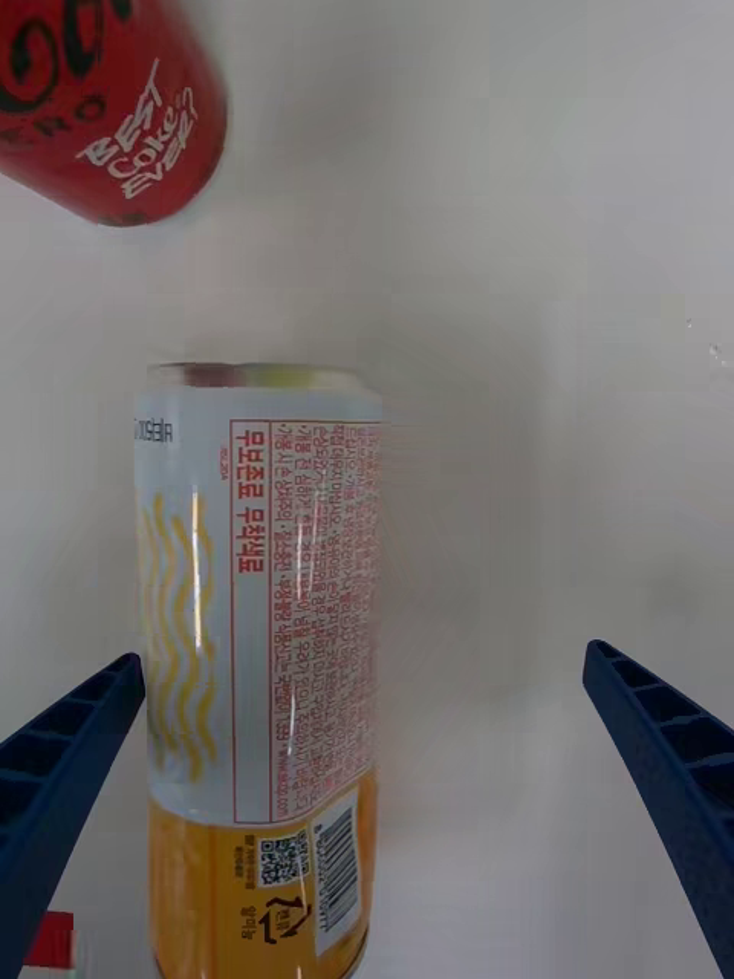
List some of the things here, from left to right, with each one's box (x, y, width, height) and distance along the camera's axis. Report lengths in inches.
1. red soda can: [0, 0, 226, 226]; 4.1 in
2. white and orange can: [135, 364, 246, 615]; 4.2 in

